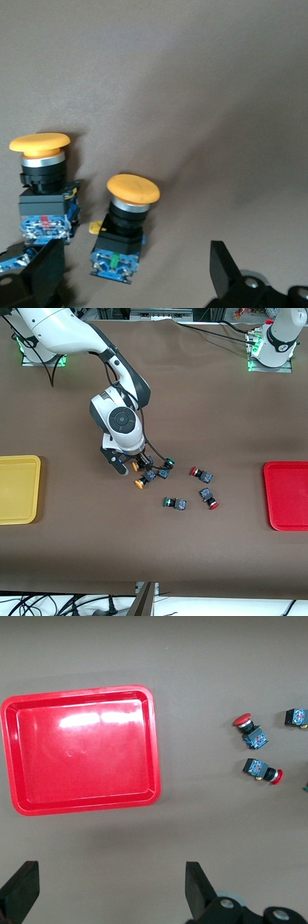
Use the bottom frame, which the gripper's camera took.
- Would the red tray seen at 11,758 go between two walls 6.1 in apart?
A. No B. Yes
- A.
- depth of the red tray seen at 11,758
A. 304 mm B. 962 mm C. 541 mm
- C.
